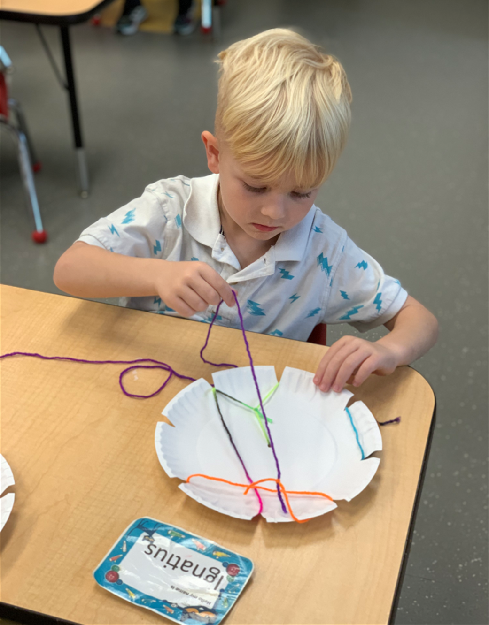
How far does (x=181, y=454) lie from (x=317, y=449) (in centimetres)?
15

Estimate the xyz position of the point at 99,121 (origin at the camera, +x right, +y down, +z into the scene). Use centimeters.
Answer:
(-59, -78, 258)

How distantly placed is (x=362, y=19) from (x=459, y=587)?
313 centimetres

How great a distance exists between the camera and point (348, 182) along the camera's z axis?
2.31 meters

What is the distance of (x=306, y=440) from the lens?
2.29 ft

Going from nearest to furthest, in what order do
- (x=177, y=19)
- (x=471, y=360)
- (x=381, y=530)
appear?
1. (x=381, y=530)
2. (x=471, y=360)
3. (x=177, y=19)

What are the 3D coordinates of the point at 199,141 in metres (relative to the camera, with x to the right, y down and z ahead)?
(-0.17, -0.66, 2.43)

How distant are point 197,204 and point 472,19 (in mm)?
3252

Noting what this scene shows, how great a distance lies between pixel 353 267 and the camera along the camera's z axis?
3.10 feet

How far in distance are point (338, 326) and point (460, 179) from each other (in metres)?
1.66

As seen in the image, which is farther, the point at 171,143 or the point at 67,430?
the point at 171,143

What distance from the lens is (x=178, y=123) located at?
2604mm

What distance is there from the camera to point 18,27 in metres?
3.17

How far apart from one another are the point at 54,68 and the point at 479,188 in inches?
61.7

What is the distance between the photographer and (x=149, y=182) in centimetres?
221

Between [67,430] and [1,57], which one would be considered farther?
[1,57]

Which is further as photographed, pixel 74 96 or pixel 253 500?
pixel 74 96

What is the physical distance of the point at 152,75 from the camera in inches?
115

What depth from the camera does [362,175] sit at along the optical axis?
2369 mm

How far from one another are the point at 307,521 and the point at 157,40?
3083mm

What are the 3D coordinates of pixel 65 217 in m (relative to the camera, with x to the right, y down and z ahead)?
(-0.60, -0.31, 2.09)

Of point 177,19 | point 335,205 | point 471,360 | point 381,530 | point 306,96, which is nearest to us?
point 381,530

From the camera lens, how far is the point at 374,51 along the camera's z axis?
320 cm
